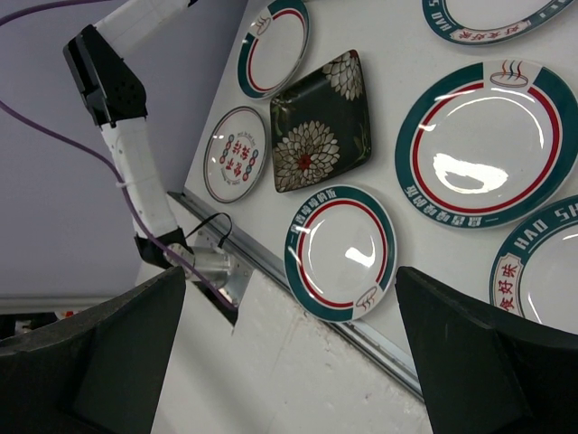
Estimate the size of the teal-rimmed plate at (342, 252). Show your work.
Actual span ≈ 19.7 cm
Opposite edges: (340, 185), (340, 322)
Apparent span = 322 − 185 = 137 px
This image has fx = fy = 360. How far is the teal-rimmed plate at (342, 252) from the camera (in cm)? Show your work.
Depth = focal length × actual span / apparent span = 360 × 19.7 / 137 = 51.8 cm
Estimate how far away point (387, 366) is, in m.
0.464
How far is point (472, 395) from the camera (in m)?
0.087
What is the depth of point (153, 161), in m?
0.581
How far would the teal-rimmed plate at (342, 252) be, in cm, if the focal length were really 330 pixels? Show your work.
Depth = focal length × actual span / apparent span = 330 × 19.7 / 137 = 47.5 cm
